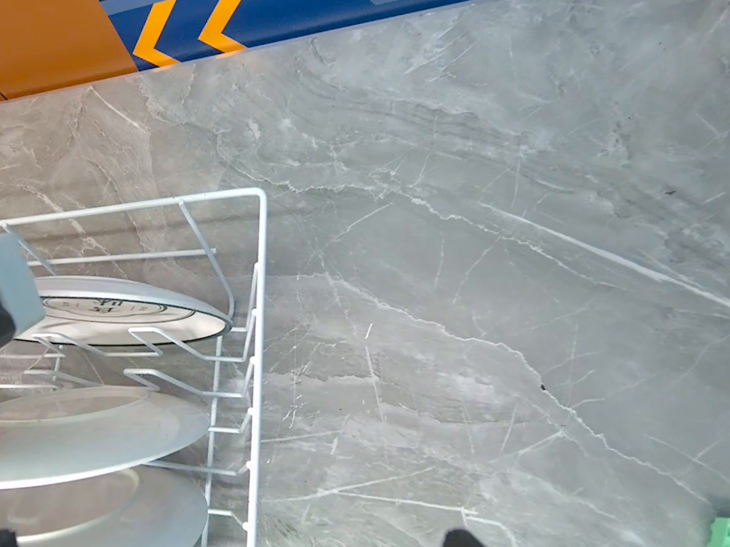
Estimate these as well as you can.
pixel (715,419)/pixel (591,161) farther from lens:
Pixel (591,161).
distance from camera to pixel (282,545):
30.2 cm.
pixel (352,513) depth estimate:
31.0 cm.
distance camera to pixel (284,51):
47.6 cm.
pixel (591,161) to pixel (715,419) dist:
17.8 cm.
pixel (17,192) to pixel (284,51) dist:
32.6 cm.
